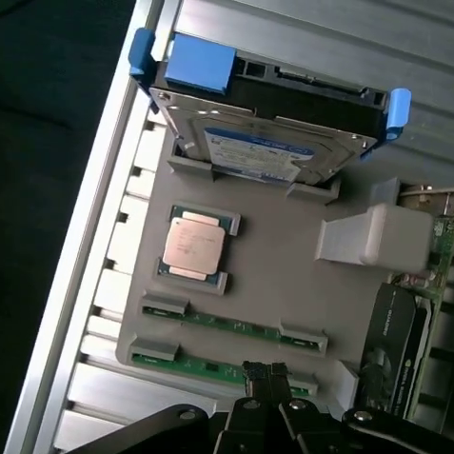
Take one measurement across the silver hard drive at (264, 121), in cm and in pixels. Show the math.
True size ≈ 10.6 cm
Opposite edges: (148, 93), (375, 149)
Size in pixels = √((375 - 148)² + (149 - 93)²) = 234 px
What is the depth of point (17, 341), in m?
1.128
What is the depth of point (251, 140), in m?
0.196
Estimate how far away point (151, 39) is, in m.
0.150
